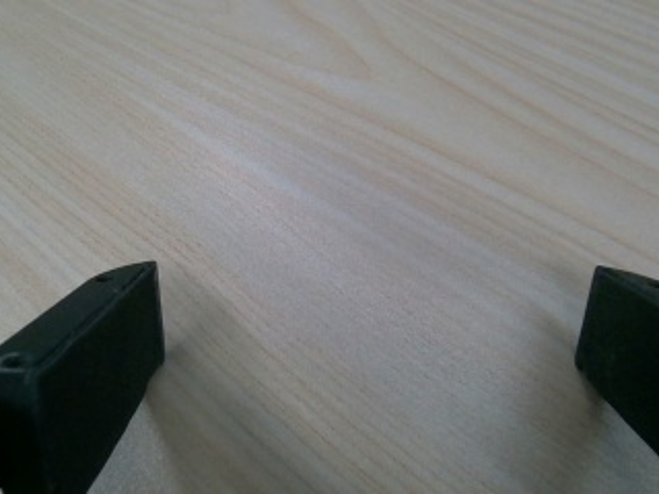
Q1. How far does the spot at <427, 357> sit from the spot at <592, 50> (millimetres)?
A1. 117 millimetres.

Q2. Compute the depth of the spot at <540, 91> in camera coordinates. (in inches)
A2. 5.3 inches.

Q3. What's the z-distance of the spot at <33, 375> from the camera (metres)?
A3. 0.049 metres.

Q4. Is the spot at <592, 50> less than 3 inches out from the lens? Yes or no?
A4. No.

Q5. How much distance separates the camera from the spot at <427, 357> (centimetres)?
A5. 9.9 centimetres.

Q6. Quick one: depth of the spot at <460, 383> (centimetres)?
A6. 9.6 centimetres.

